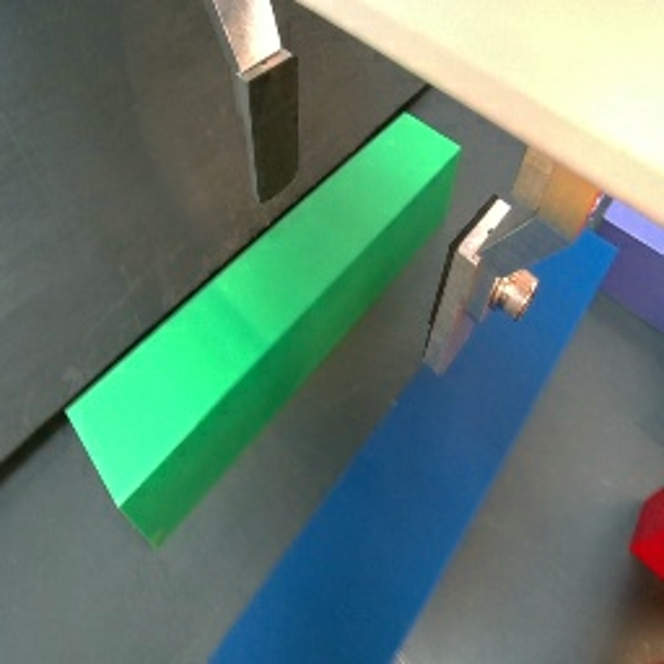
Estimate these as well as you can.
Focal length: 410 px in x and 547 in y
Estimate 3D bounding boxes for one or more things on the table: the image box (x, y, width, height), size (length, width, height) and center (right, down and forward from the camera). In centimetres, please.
green rectangular block: [67, 114, 392, 431], [19.5, 4.0, 3.7], [-1.3, -1.3, 19.0] cm

